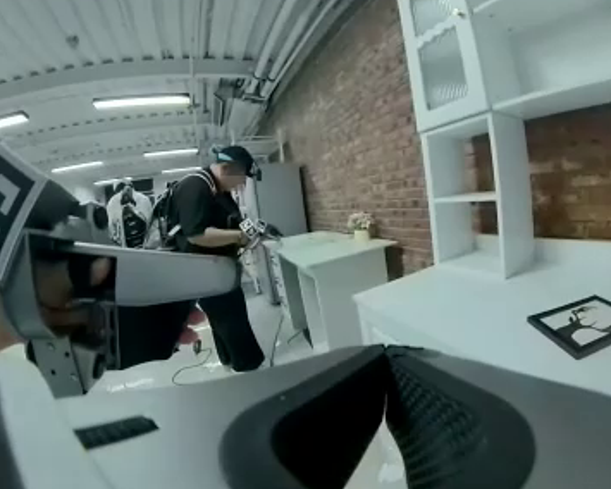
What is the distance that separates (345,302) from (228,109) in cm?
345.5

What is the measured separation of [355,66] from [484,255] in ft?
5.06

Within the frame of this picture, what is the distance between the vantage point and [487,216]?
900 mm

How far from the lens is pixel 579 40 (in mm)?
338

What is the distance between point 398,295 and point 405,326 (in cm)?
16.7

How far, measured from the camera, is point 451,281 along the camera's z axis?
27.83 inches

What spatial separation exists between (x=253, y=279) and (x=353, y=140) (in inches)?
87.23

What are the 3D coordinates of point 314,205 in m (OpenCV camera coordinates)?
(0.081, -0.398, 2.680)

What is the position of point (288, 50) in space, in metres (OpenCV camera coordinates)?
(-0.255, -1.765, 2.074)

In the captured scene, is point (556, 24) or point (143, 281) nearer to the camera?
point (143, 281)

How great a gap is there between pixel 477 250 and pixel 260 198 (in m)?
2.15

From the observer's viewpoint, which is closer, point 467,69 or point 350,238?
point 467,69

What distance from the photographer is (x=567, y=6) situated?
11.82 inches

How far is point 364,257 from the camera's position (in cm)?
145.0

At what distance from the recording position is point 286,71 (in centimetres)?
258.5

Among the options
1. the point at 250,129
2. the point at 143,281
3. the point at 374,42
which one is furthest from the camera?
the point at 250,129

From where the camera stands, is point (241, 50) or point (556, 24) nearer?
point (556, 24)

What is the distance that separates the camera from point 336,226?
7.536ft

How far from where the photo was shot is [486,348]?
38.0 centimetres

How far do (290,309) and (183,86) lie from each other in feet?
10.54

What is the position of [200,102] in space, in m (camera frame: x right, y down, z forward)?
(-1.729, -2.118, 3.738)

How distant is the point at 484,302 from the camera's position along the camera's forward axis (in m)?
0.53

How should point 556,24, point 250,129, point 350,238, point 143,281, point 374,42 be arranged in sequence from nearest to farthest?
point 143,281 < point 556,24 < point 374,42 < point 350,238 < point 250,129
